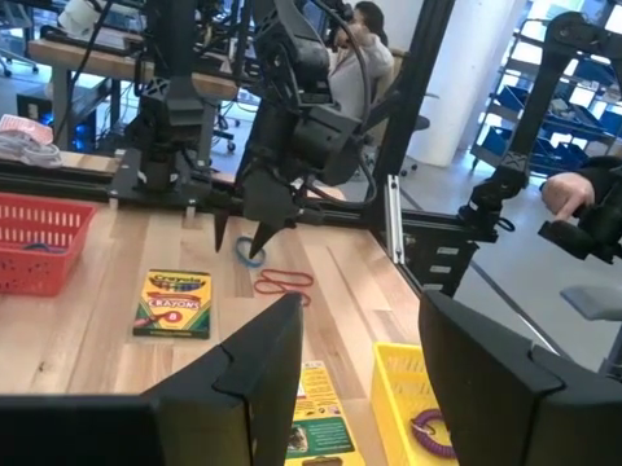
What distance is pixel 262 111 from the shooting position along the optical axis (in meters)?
0.479

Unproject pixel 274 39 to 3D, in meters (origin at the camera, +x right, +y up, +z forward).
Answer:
(-0.038, 0.203, 0.441)

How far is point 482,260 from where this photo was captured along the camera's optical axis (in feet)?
9.609

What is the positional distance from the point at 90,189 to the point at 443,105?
155.37 inches

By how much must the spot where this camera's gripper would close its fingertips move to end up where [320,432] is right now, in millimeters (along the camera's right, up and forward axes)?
(-6, -142, 228)

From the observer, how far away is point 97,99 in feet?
8.347

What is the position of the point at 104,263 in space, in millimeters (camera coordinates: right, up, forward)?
(-239, -35, 494)

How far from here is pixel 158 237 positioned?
57.0 centimetres

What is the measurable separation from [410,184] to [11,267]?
351.5 centimetres

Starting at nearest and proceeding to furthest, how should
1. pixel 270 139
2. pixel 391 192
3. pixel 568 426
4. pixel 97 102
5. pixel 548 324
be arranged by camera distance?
pixel 568 426, pixel 270 139, pixel 391 192, pixel 548 324, pixel 97 102

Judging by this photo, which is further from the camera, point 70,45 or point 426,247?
point 70,45

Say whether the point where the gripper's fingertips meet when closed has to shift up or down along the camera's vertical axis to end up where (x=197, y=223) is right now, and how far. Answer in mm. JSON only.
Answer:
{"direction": "up", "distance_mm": 35}

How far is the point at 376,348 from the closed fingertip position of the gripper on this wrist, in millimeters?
280

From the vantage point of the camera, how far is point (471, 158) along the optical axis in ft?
15.623

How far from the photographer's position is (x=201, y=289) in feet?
1.557

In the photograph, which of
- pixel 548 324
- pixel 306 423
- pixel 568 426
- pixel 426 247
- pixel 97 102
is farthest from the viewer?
pixel 97 102

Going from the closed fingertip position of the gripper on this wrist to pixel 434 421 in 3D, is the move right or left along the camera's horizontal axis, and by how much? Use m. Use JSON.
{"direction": "right", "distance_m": 0.099}

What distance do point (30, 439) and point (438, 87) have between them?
172.09 inches

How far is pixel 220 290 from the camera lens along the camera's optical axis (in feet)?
1.628

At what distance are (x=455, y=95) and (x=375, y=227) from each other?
370.5 cm

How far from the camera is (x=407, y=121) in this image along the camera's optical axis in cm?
66.3

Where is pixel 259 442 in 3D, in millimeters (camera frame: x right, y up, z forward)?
(-8, -32, 64)

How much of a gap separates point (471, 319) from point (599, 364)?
255.4 centimetres

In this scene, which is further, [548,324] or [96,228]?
[548,324]

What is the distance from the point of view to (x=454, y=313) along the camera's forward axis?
0.288 ft

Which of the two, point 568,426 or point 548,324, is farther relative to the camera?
point 548,324

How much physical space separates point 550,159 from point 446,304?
5.613 metres
